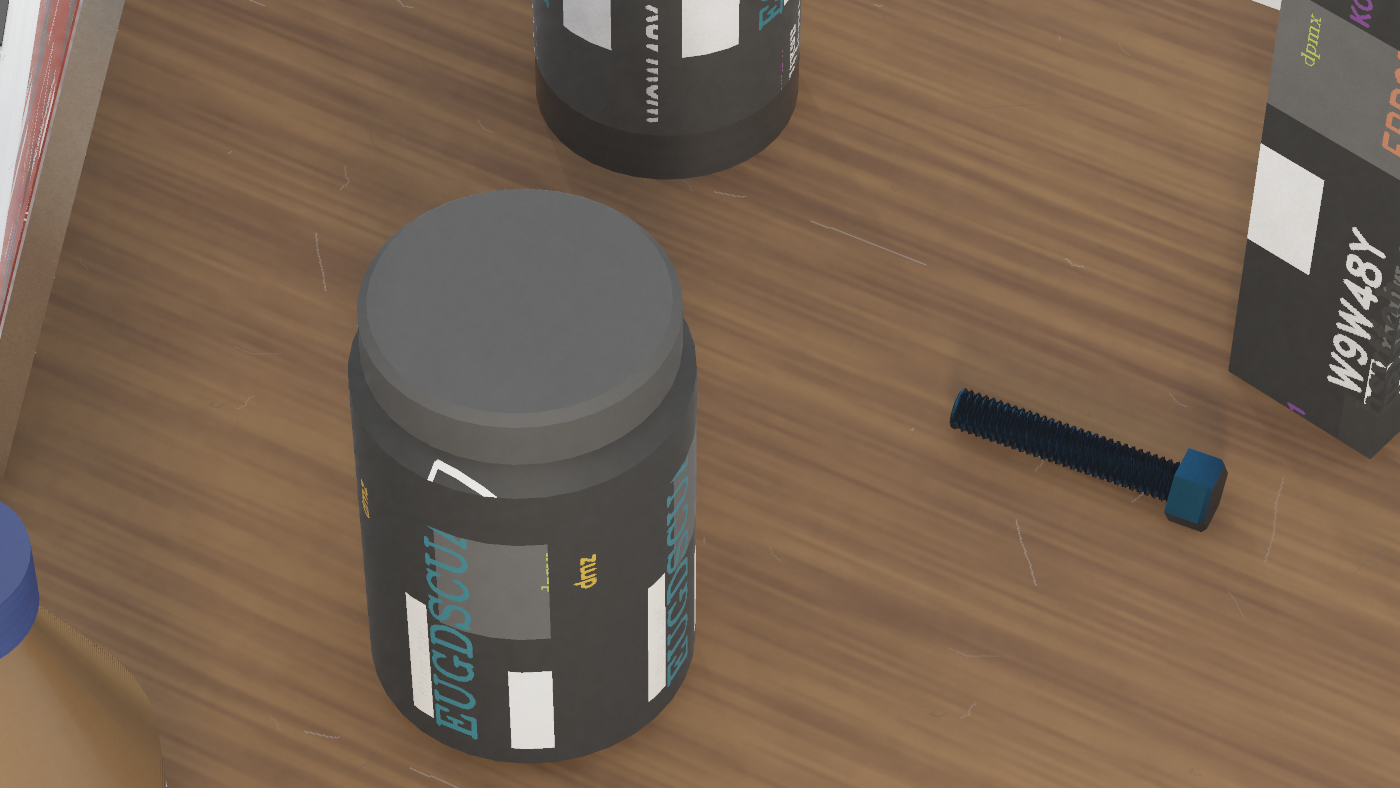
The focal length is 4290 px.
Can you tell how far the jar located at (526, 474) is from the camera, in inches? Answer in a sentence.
Measured from the camera, the jar located at (526, 474) is 33.4 inches away.
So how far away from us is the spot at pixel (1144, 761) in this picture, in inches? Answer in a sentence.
From where the picture was taken, the spot at pixel (1144, 761) is about 36.3 inches away.
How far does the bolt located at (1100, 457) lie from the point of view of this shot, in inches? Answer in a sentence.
From the viewpoint of this photo, the bolt located at (1100, 457) is 37.9 inches away.
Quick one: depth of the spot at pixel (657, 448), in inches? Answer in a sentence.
The distance between the lens and the spot at pixel (657, 448) is 33.7 inches.
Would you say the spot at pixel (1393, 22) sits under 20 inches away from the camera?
No
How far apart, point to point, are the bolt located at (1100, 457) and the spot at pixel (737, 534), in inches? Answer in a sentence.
The distance separating the bolt located at (1100, 457) and the spot at pixel (737, 534) is roughly 3.3 inches.
